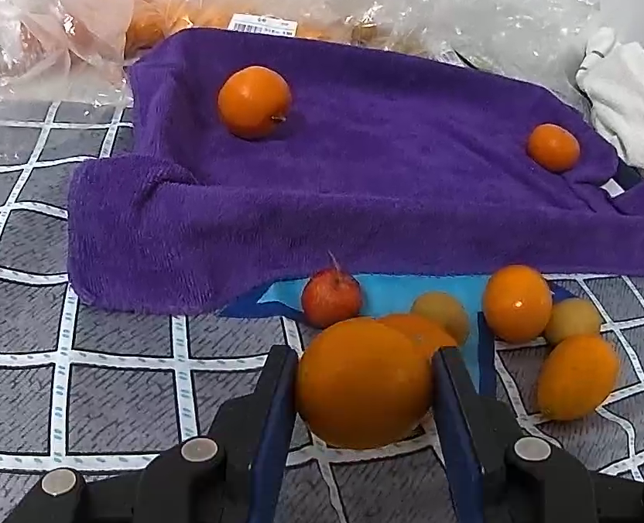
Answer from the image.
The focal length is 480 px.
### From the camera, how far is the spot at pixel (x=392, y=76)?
Along the camera's viewing axis, the spot at pixel (x=392, y=76) is 14.2 inches out.

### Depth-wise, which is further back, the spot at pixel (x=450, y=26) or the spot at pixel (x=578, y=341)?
Seen from the camera, of the spot at pixel (x=450, y=26) and the spot at pixel (x=578, y=341) the further one is the spot at pixel (x=450, y=26).

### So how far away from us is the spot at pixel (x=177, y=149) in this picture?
The image puts the spot at pixel (x=177, y=149) at a depth of 8.2 inches.

